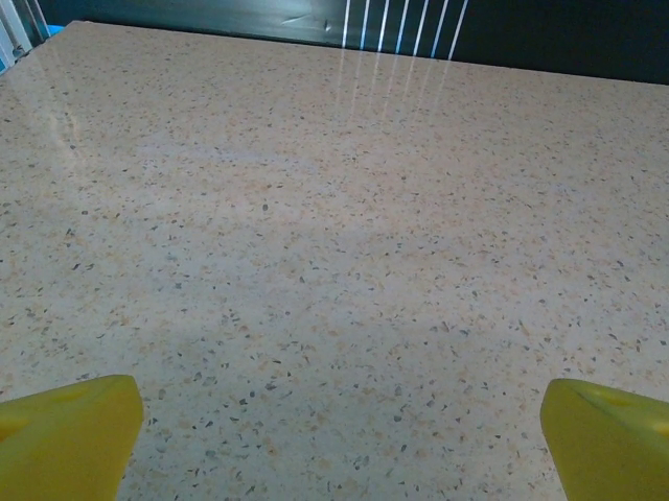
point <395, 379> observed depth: 17.6 centimetres.
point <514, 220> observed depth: 25.5 centimetres.
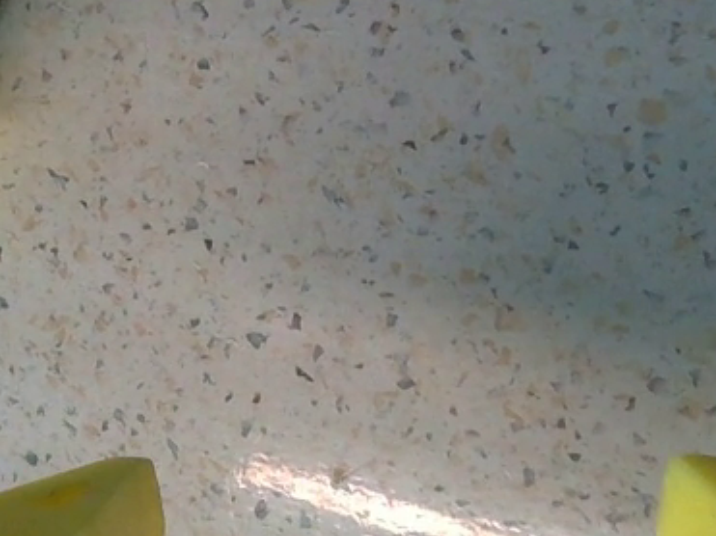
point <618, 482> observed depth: 12.3 centimetres.
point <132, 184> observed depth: 15.9 centimetres.
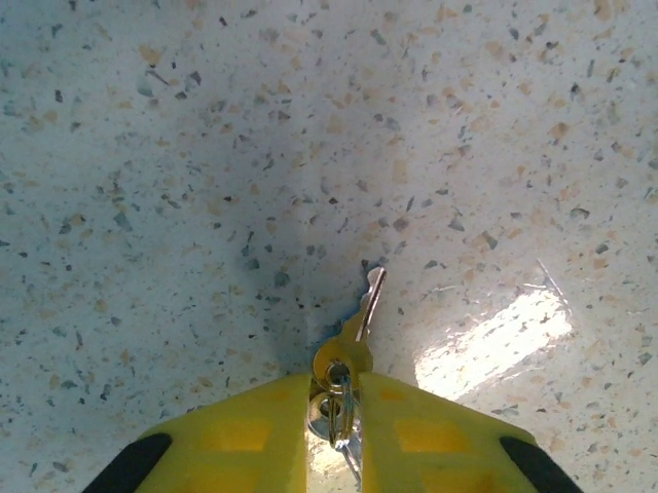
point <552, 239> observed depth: 9.2 centimetres.
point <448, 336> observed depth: 9.4 centimetres.
